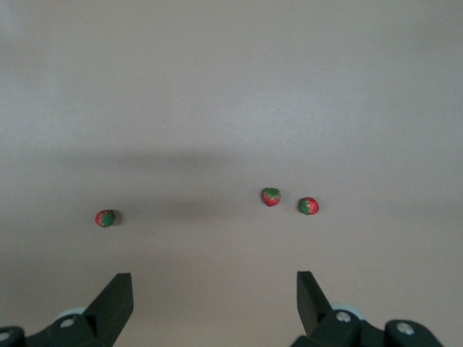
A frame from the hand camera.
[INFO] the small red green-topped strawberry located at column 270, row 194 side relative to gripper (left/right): right
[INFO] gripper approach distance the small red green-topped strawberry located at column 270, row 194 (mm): 342
